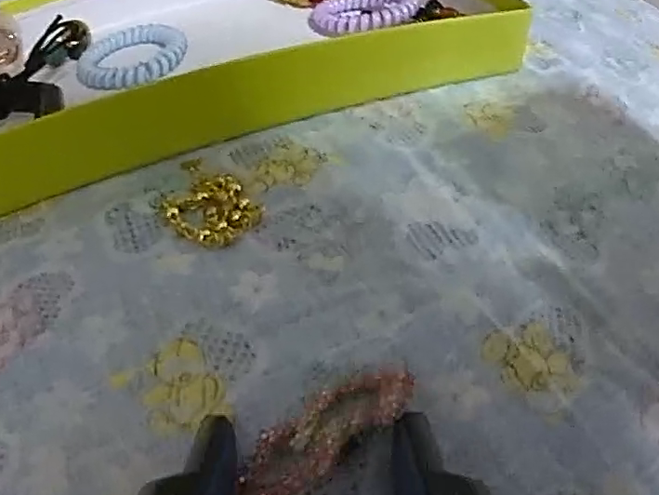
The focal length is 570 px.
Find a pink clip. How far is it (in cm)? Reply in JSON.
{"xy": [324, 435], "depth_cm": 12.5}
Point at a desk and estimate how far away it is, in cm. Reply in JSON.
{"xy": [506, 249], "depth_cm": 16.8}
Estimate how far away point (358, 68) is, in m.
0.21
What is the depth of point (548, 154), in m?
0.20
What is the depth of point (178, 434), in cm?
13.0
